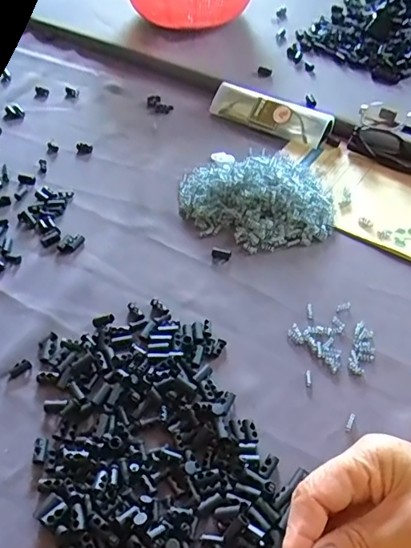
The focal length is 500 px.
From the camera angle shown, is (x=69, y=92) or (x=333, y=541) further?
(x=69, y=92)

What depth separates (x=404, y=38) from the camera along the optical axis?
72.1 centimetres

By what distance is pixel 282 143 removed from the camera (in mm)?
622

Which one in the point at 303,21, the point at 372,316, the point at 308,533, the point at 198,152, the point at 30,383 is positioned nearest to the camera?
the point at 308,533

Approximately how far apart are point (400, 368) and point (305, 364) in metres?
0.079

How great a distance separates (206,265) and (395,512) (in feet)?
0.959

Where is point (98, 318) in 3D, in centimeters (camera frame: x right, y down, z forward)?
(-9.5, 4.0, 44.0)

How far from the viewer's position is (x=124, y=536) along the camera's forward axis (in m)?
0.311

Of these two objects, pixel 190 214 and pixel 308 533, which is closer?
pixel 308 533

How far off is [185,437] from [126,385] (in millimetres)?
62

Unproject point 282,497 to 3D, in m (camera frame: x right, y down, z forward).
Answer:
(0.053, 0.154, 0.333)

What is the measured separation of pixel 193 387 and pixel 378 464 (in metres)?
0.164

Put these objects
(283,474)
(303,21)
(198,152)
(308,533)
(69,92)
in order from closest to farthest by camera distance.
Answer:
(308,533), (283,474), (198,152), (69,92), (303,21)

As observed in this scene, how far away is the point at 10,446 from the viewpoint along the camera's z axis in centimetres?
36.8

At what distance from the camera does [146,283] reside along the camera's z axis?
47.3cm

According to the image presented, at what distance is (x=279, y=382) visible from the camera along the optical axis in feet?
1.307

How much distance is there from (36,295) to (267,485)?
27.2 centimetres

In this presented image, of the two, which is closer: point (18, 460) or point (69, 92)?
point (18, 460)

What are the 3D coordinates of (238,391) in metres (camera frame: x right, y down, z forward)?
(0.026, 0.095, 0.393)

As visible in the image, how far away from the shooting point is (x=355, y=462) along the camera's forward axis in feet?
0.852

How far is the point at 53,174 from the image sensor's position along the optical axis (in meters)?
0.589

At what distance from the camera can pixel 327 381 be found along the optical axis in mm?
402

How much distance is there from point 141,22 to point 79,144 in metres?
0.290
